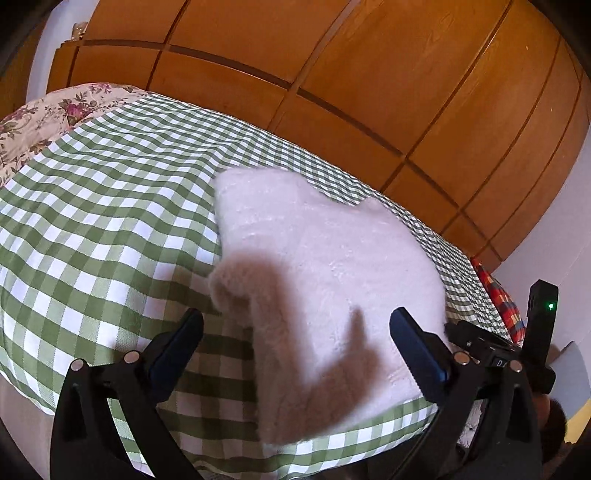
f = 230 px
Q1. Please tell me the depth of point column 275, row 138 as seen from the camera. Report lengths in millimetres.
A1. Approximately 479 millimetres

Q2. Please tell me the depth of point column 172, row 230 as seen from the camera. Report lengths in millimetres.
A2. Approximately 166 millimetres

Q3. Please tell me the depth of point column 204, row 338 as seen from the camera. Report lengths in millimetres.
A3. Approximately 129 millimetres

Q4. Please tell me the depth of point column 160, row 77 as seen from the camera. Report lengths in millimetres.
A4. Approximately 390 millimetres

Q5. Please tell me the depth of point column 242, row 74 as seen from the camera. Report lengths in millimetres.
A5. Approximately 431 millimetres

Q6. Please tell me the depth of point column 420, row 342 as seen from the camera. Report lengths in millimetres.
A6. Approximately 77 millimetres

